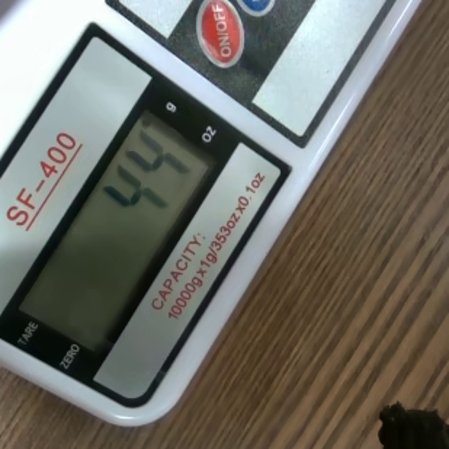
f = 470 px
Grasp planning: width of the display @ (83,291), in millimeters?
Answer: I'd estimate 20 mm.
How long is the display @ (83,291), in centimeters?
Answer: Probably 5.1 cm.
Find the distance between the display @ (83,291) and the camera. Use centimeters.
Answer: Somewhere near 10.5 cm.
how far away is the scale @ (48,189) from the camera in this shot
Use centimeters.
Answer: Depth: 10.2 cm.
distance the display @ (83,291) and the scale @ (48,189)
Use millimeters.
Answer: roughly 23 mm
